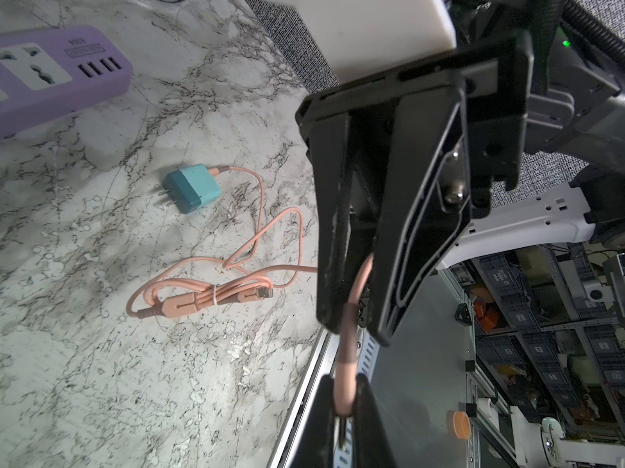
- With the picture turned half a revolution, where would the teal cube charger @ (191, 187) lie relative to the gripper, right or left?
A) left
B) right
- B
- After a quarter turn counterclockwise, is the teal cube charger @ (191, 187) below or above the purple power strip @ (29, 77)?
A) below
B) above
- B
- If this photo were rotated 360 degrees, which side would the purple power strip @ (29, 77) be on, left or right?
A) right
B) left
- B
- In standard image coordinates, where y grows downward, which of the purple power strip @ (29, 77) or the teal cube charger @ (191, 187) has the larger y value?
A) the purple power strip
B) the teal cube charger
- B
